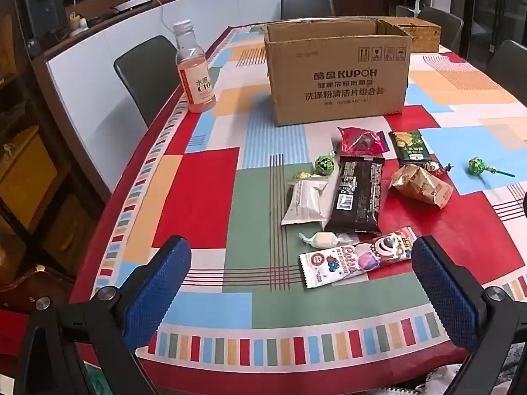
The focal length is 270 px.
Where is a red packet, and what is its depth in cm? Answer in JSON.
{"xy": [362, 141], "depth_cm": 37.9}
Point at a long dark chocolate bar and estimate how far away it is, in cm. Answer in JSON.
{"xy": [357, 194], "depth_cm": 30.9}
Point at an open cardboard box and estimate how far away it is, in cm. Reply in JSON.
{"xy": [337, 74], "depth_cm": 39.9}
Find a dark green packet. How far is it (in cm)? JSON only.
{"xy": [410, 146], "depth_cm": 37.4}
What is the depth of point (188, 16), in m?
1.818
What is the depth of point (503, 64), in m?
0.633
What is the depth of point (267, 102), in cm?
53.2
